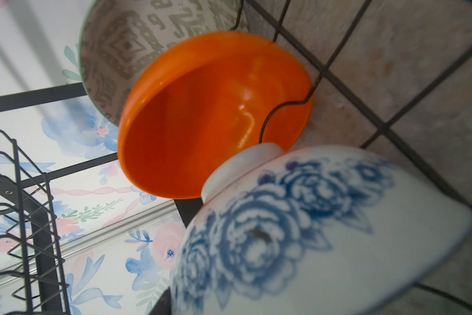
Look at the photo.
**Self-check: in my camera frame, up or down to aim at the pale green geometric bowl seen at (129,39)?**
up

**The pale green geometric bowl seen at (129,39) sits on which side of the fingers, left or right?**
left

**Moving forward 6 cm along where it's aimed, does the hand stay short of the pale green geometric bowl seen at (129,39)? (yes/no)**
Yes.

